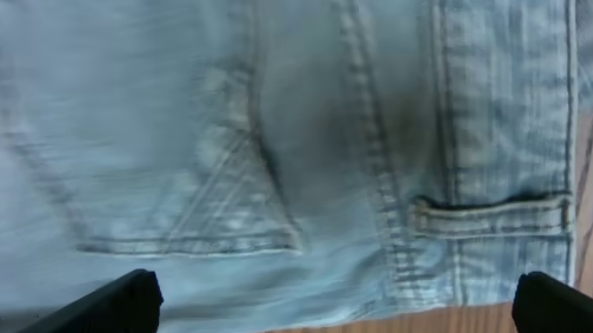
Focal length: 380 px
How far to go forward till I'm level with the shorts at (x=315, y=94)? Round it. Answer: about 6cm
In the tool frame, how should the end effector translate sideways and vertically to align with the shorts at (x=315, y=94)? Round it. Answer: left 1cm and up 3cm
